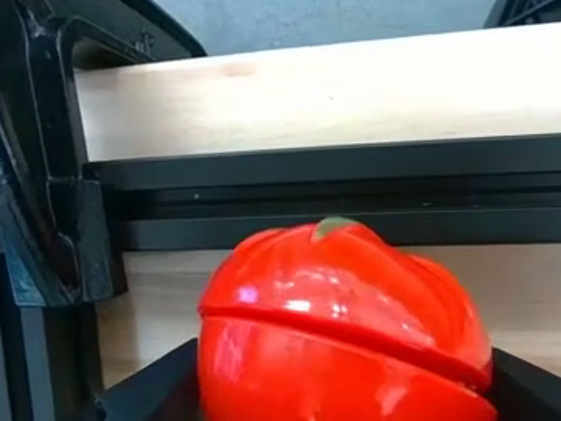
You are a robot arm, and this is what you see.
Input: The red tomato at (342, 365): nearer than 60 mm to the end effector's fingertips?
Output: yes
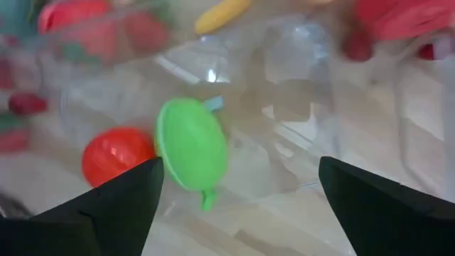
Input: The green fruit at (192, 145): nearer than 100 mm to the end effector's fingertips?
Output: yes
